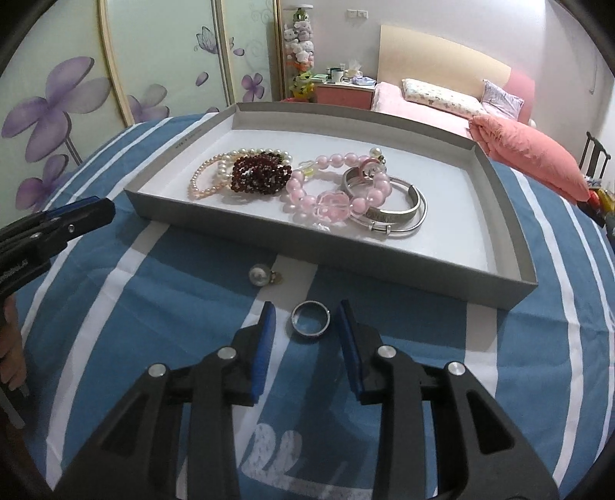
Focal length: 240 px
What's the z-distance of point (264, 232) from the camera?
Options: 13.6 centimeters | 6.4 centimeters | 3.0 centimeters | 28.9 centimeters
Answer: 13.6 centimeters
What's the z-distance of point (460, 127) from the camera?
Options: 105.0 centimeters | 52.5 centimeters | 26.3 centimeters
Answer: 105.0 centimeters
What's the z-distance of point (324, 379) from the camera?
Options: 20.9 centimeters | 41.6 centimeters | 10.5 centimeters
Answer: 10.5 centimeters
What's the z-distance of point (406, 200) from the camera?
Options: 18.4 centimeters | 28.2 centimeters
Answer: 18.4 centimeters
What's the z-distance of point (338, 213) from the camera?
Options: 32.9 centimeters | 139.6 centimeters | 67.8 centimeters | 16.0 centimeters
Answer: 16.0 centimeters
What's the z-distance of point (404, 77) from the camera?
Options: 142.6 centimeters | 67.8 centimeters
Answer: 142.6 centimeters
